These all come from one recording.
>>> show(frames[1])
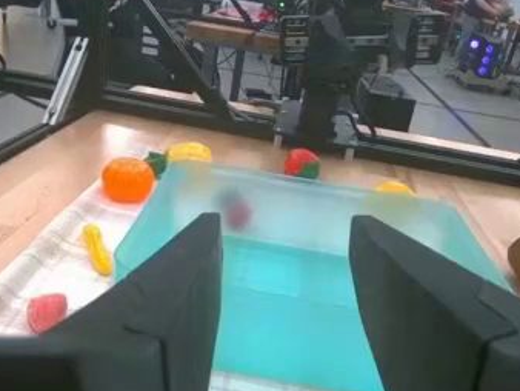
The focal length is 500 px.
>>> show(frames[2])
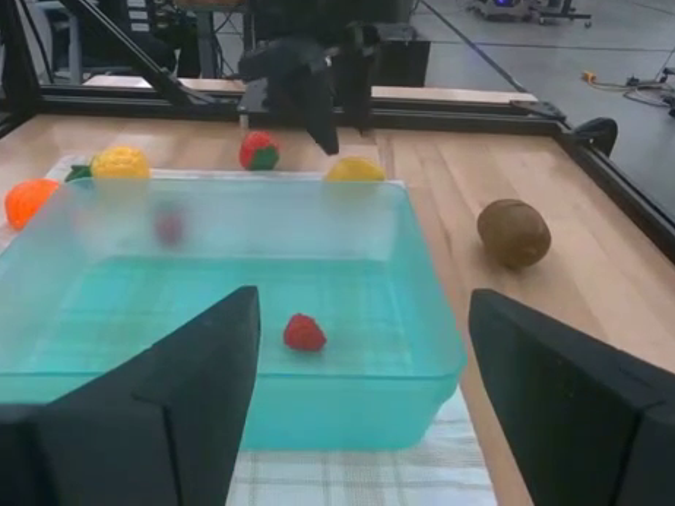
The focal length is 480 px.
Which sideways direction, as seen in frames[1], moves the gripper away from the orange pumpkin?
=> Right.
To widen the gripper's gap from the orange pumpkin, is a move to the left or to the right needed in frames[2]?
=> Right.
